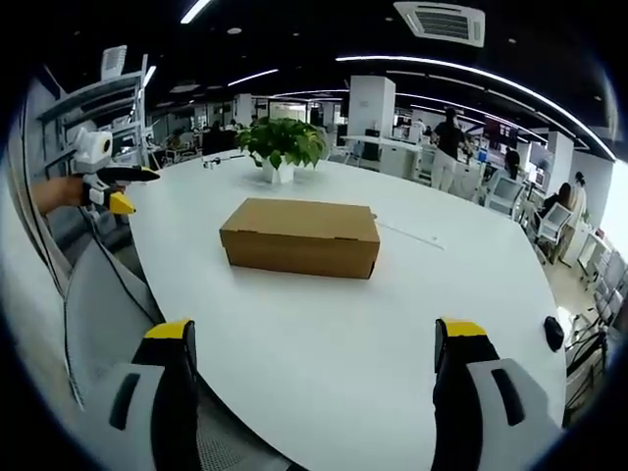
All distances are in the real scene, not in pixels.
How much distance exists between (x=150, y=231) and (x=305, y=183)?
2.149 ft

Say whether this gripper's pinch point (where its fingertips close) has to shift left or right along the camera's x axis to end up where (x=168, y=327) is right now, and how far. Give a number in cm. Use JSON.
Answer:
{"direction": "left", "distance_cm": 8.9}

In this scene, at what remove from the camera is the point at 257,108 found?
5.64m

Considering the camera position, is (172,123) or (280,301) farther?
(172,123)

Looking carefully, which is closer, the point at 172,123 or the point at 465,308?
the point at 465,308

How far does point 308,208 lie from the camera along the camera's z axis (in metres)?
0.45

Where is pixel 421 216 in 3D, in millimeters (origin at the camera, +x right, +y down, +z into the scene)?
(371, -55, 655)

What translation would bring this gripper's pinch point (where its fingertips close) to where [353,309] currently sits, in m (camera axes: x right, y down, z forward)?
(0.054, 0.077, 0.203)

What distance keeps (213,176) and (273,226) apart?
0.86 m

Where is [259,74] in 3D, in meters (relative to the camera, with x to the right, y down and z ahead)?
(-1.582, -4.495, 4.471)

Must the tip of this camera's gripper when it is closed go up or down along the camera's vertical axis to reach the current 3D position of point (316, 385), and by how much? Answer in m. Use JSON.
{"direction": "down", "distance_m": 0.144}

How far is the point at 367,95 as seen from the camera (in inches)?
182.94

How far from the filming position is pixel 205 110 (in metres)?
5.24

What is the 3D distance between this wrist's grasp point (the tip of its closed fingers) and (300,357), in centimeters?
17.7

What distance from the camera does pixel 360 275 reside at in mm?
391

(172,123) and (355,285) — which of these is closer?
(355,285)

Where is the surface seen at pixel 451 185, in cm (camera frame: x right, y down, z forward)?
(190.1, -64.1, 237.7)

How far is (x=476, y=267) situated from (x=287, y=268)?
47.8 cm

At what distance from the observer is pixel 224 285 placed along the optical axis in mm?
363

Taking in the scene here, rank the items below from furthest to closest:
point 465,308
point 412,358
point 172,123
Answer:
point 172,123
point 465,308
point 412,358

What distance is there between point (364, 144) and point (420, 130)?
1706 mm

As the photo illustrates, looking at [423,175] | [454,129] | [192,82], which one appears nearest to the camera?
[454,129]

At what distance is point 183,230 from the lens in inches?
20.78

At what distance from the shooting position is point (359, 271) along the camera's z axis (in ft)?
1.26

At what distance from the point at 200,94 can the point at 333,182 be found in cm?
694.0

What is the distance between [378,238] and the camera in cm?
35.0

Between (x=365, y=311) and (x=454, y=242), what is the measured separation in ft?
1.30
